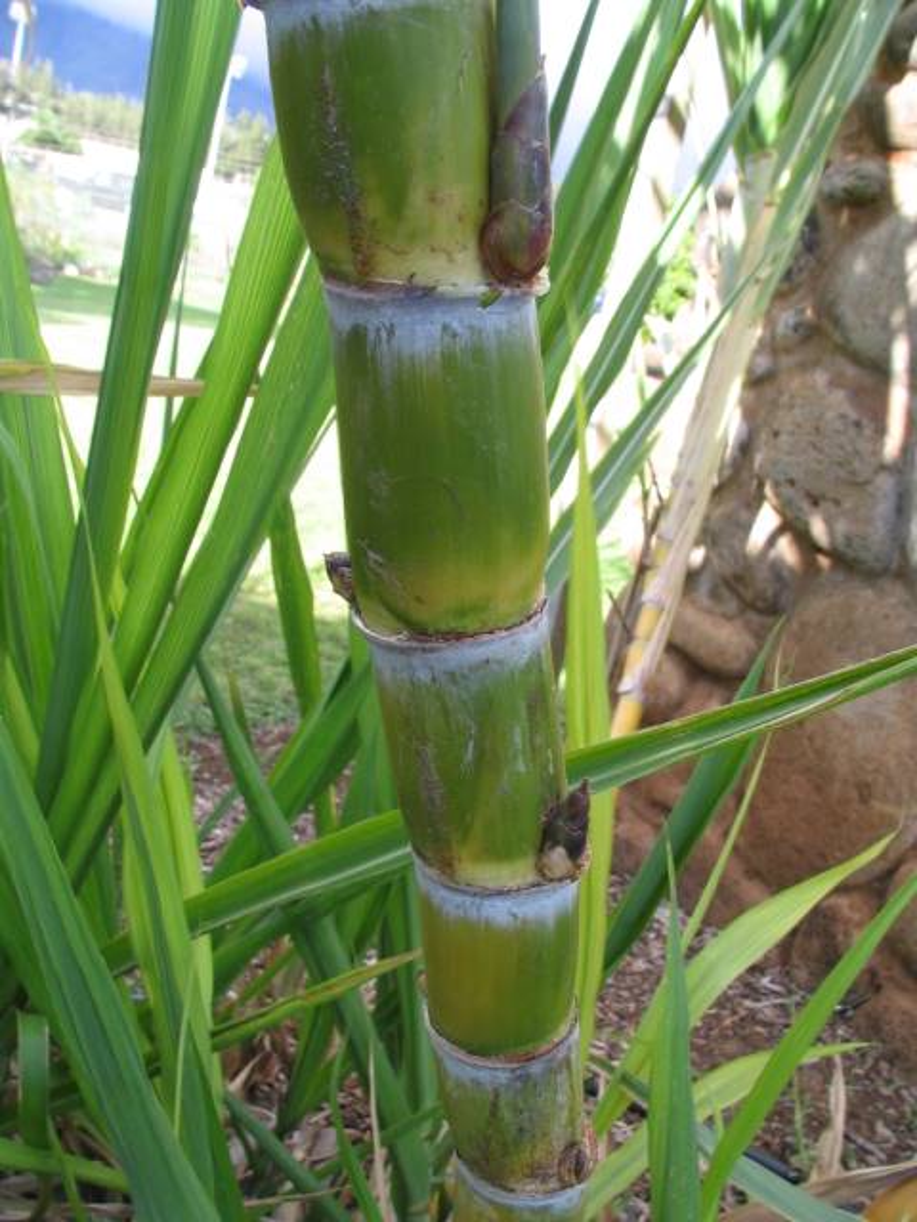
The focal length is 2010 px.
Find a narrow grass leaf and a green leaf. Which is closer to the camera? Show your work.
Narrow grass leaf: pixel (728, 967), depth ≈ 73.9 cm
Green leaf: pixel (589, 730), depth ≈ 65.9 cm
Compare the depths: 65.9 < 73.9
Closer: green leaf
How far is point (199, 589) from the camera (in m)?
0.647
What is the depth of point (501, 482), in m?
0.475
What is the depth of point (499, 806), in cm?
50.8
